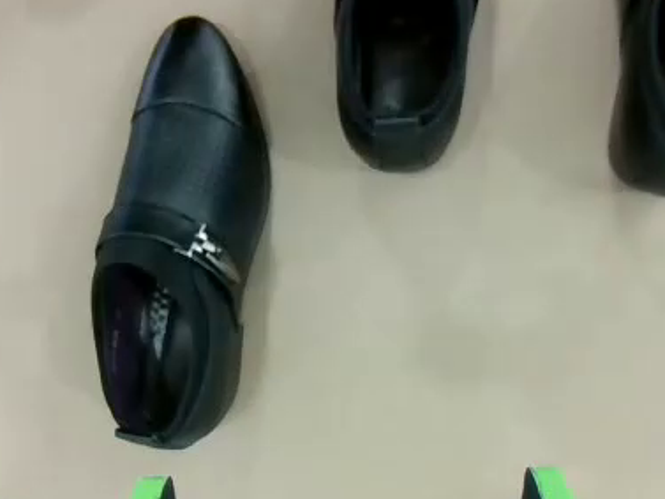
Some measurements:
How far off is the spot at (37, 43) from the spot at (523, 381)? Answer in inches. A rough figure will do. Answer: 17 in.
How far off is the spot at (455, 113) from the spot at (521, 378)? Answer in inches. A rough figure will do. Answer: 7 in.
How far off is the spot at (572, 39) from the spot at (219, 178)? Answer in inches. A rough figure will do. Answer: 10 in.
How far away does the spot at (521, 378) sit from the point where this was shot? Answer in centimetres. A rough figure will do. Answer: 40 cm.
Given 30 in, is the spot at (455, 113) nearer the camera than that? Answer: Yes.
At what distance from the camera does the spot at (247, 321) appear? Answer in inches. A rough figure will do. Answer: 17 in.
